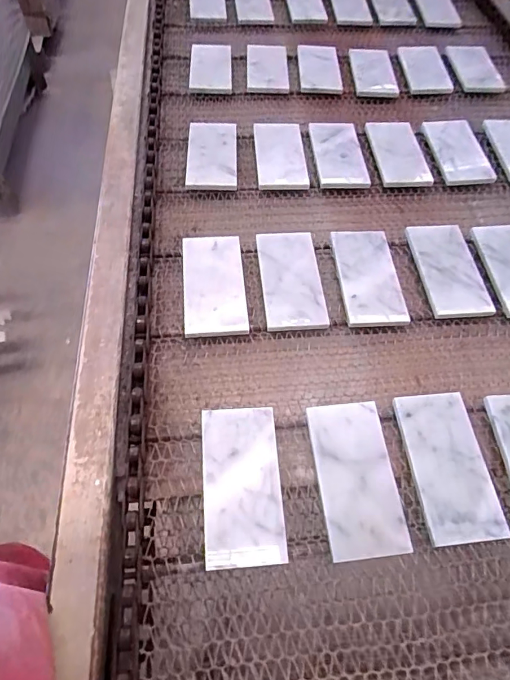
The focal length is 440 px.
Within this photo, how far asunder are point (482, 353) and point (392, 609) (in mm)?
335

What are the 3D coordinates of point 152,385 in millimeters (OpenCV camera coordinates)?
(-121, 53, 515)

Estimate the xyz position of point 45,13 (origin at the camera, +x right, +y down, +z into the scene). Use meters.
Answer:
(-1.004, -1.571, 2.115)

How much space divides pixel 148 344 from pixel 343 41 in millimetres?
950

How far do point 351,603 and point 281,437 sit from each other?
174mm

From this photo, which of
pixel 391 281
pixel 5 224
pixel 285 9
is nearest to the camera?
pixel 391 281

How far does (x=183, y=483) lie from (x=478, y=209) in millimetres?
631

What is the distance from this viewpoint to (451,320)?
1.962ft

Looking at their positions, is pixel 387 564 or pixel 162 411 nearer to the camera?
pixel 387 564

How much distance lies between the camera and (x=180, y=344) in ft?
1.79

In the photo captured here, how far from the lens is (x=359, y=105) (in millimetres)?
862

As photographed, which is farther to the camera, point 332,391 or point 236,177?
point 236,177

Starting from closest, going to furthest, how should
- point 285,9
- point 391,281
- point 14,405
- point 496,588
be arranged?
1. point 496,588
2. point 391,281
3. point 285,9
4. point 14,405

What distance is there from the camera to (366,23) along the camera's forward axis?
41.40 inches

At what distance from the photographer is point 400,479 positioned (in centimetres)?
48.6

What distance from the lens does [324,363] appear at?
0.55 m

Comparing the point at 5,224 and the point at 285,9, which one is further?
the point at 5,224

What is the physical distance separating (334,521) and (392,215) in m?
0.48

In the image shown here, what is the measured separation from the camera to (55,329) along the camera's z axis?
1490mm

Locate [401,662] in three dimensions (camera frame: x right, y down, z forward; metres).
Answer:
(0.132, 0.289, 0.395)

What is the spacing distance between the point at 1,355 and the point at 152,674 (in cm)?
127.3

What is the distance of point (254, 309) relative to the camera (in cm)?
58.8

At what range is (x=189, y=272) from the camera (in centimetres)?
57.2
